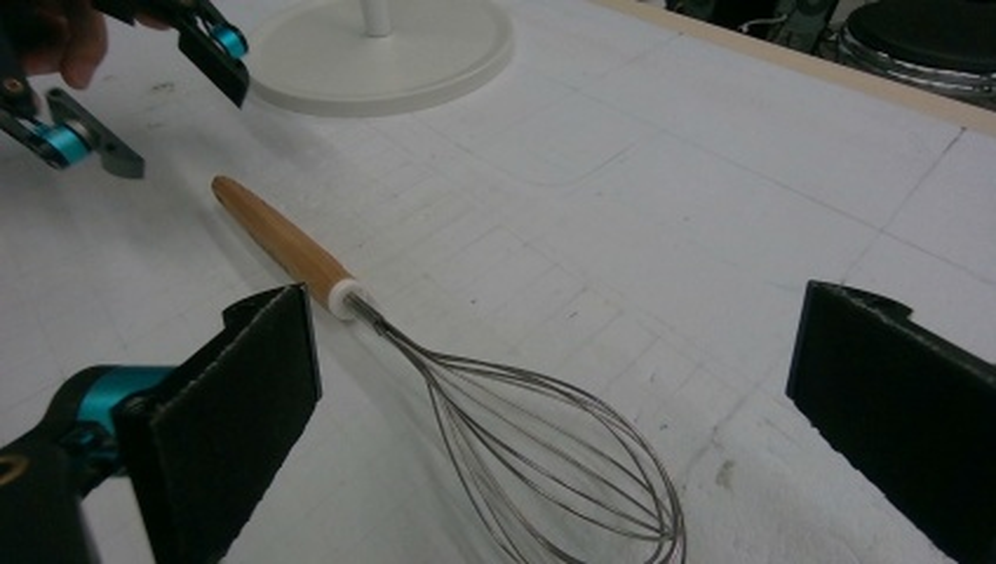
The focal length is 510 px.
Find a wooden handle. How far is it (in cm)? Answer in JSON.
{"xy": [292, 247], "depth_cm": 22.4}
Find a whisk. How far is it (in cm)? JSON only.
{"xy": [569, 487], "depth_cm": 17.1}
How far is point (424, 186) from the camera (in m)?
0.282
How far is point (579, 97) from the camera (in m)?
0.342
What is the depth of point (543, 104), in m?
0.337
